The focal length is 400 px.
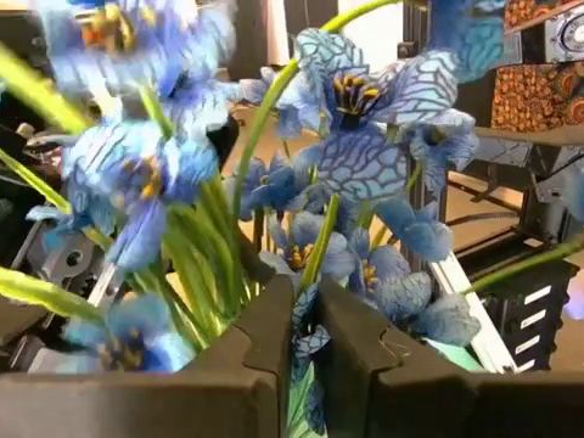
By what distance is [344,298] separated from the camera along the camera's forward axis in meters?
0.089

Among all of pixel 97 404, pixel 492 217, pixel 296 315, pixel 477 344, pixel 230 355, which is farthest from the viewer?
pixel 492 217

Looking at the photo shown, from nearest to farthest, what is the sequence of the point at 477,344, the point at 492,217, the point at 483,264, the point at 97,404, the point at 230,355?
1. the point at 97,404
2. the point at 230,355
3. the point at 477,344
4. the point at 483,264
5. the point at 492,217

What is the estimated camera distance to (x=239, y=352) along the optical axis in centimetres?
6.3

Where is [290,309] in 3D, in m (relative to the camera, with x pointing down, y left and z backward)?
(0.019, 0.001, -0.083)

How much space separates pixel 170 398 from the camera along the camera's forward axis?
3.4 centimetres

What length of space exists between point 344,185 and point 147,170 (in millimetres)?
52

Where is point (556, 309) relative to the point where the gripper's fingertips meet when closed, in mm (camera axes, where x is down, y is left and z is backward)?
(99, -344, -428)

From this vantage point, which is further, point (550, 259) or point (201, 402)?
point (550, 259)

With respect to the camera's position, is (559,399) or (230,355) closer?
(559,399)

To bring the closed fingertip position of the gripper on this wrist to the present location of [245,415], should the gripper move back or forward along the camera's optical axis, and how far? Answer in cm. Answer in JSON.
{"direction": "back", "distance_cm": 7.5}

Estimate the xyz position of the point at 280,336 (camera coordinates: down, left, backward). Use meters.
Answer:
(0.021, 0.002, -0.070)

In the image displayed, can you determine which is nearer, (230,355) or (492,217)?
(230,355)

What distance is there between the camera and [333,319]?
7.8cm

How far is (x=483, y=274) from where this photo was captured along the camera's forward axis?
1.613ft

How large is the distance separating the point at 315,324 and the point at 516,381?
0.196 feet

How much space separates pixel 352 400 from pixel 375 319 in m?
0.017

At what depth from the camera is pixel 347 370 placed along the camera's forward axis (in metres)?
0.068

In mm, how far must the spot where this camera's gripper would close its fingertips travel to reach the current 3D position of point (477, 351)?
340

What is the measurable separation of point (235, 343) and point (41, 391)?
0.118 feet

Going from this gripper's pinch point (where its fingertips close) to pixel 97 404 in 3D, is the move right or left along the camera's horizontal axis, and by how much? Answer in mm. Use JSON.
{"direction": "left", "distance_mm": 19}

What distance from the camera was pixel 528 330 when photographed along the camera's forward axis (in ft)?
1.728

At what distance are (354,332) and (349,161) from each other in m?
0.048

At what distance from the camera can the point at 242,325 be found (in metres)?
0.074

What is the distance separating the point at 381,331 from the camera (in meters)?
0.072

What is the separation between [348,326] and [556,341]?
0.639 m

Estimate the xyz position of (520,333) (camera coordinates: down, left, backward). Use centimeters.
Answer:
(14.8, -29.1, -52.2)
